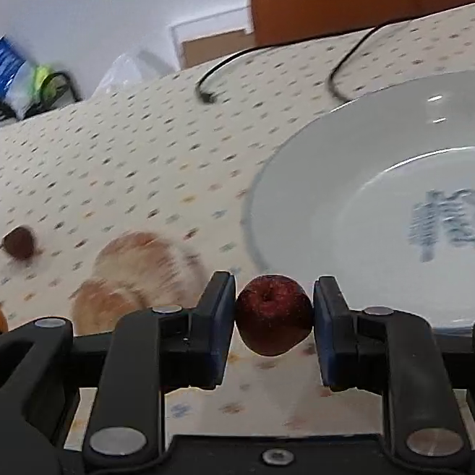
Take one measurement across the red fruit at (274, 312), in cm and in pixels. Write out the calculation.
Actual size ≈ 2.0 cm
Edge pixels: (274, 275), (274, 356)
Size in pixels = 356 - 275 = 81 px
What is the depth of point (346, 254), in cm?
25.8
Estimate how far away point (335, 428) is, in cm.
18.2
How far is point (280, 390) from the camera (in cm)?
20.5
